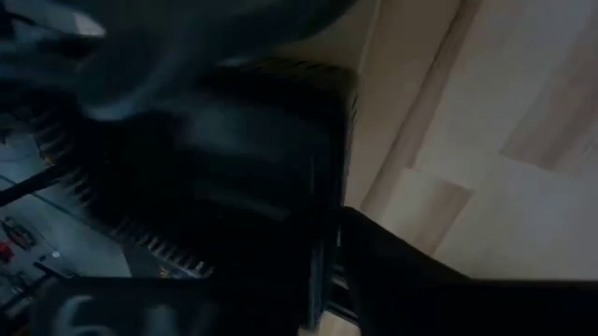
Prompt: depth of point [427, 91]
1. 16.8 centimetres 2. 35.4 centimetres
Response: 1.

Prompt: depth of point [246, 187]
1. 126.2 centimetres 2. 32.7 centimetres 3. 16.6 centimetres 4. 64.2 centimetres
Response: 3.

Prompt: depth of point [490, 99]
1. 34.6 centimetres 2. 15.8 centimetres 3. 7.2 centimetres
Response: 2.

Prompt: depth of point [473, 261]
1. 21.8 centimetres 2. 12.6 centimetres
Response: 1.

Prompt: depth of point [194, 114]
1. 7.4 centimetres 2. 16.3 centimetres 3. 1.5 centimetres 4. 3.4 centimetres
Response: 2.

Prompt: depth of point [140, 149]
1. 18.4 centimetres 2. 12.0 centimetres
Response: 1.

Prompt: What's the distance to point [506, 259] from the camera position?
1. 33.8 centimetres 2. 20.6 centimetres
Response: 2.

